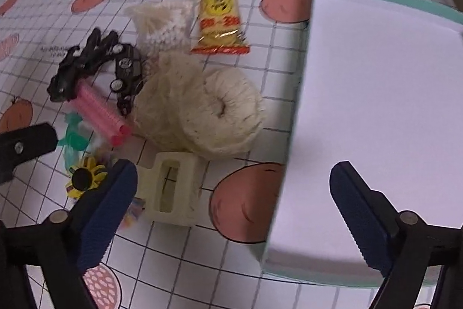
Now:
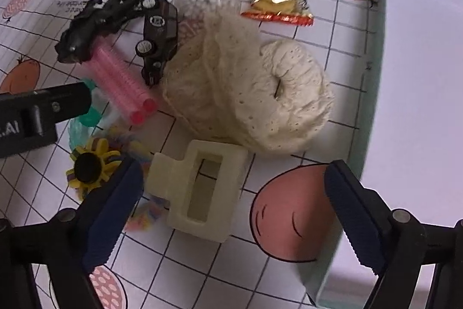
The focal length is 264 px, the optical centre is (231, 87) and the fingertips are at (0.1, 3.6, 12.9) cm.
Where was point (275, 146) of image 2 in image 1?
[218, 151]
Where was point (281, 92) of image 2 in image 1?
[225, 110]
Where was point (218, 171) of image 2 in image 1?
[176, 175]
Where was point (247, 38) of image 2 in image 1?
[191, 72]
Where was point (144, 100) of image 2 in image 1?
[119, 126]
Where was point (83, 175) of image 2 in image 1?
[78, 185]
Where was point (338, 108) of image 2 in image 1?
[273, 118]
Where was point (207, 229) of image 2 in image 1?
[174, 218]
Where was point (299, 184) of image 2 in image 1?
[245, 181]
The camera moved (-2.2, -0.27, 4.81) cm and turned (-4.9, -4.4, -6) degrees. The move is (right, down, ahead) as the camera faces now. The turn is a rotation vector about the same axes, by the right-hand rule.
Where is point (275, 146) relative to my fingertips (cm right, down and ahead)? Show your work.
Same point in image 1: (218, 151)
Lens distortion: small
Corrected for the turn = (218, 151) rotated by (4.9, 4.4, 6) degrees = (233, 127)
Shift in x = 233 - 275 = -42 px
Pixels from centre = 233 - 231 = 2 px
Depth = (focal length · move right - pixels from centre · move ahead) / shift = (264 · (-2.2) - 2 · 4.81) / (-42) = (-580.8 - 9.62) / (-42) = -590.42 / (-42) = 14.1 cm
Right of the camera = (x - centre x) · depth / focal length = (275 - 231) · 14.1 / 264 = 2.4 cm
Down from the camera = (y - centre y) · depth / focal length = (146 - 87) · 14.1 / 264 = 3.2 cm
From the fingertips = (right, down, depth) - fingertips = (2.4, 3.2, 14.1) - (0.1, 3.6, 12.9) = (2.3, -0.4, 1.2) cm
Between the fingers? maybe
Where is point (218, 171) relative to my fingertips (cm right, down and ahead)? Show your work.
Same point in image 1: (176, 175)
Lens distortion: too large to triangulate
Estimated depth ≈ 15.7 cm
Right of the camera ≈ -0.8 cm
Down from the camera ≈ 5.2 cm
From the fingertips = (right, down, depth) - fingertips = (-0.8, 5.2, 15.7) - (0.1, 3.6, 12.9) = (-0.9, 1.6, 2.8) cm
Between the fingers? no
